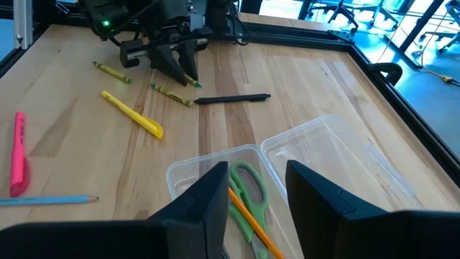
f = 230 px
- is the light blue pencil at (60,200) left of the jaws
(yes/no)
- Yes.
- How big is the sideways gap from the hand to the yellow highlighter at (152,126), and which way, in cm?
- For the yellow highlighter at (152,126): 13.1 centimetres to the left.
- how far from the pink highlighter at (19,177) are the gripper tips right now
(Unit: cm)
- I estimate 29.9 centimetres.
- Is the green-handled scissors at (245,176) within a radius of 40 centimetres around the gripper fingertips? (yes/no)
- Yes.
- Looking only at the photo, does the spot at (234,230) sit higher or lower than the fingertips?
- In the photo, the spot at (234,230) appears lower than the fingertips.
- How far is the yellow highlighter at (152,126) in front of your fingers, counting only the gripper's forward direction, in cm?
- 22.8 centimetres along the approach axis.
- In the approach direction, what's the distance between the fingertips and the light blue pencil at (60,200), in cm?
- About 12.0 centimetres, forward only.
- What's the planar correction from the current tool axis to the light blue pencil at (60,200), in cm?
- Aligning the claw with the light blue pencil at (60,200) in the gripper frame takes 20.7 centimetres to the left and 10.8 centimetres down.
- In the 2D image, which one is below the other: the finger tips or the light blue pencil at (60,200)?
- In the 2D image, the light blue pencil at (60,200) is below the finger tips.
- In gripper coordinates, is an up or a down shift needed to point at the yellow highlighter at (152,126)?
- In the gripper's own frame, the vertical direction toward the yellow highlighter at (152,126) is down.
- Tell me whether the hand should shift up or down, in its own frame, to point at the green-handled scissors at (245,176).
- For pointing at the green-handled scissors at (245,176), the required vertical shift in the gripper's frame is down.
